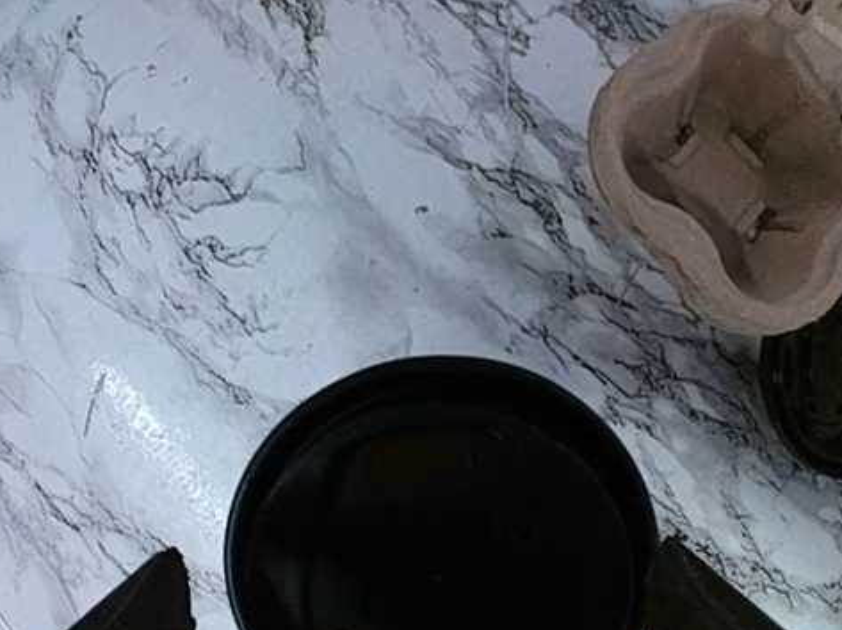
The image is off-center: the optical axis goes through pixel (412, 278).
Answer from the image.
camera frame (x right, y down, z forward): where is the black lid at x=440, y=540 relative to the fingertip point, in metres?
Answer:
[0.003, -0.010, -0.001]
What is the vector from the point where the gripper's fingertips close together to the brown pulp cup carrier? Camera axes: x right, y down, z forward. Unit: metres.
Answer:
[0.131, -0.110, 0.124]
